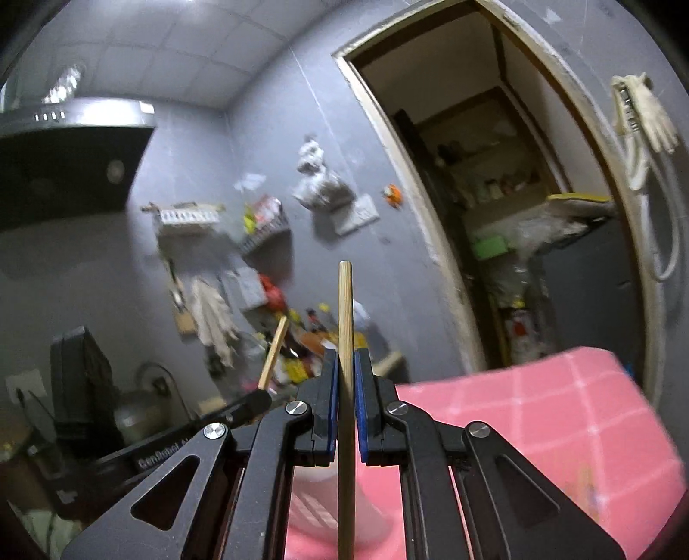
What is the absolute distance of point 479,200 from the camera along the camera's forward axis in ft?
5.805

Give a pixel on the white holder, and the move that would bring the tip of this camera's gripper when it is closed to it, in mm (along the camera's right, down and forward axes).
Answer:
(327, 508), offset (-14, 170, 54)

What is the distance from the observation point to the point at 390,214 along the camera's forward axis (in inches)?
33.32

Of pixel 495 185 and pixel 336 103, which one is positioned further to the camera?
pixel 495 185

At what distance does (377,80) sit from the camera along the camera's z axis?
1361mm

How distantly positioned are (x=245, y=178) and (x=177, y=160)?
15.00 inches

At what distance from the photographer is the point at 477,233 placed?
1835mm

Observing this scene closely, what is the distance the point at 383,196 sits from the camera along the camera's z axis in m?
0.848

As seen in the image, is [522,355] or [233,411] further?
[522,355]

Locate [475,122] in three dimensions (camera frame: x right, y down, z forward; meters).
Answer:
(1.070, -1.326, 1.625)

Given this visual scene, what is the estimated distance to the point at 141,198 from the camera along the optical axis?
79.8cm

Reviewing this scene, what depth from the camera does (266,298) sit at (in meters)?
1.103

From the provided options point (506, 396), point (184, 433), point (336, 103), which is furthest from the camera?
point (336, 103)

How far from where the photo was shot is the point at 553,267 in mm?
839

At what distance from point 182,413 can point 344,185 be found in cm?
96.7

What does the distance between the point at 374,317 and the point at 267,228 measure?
0.546 m

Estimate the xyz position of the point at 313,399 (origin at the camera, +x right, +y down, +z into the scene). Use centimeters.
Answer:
(-1.0, 3.9, 8.6)

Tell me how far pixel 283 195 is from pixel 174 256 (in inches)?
20.90
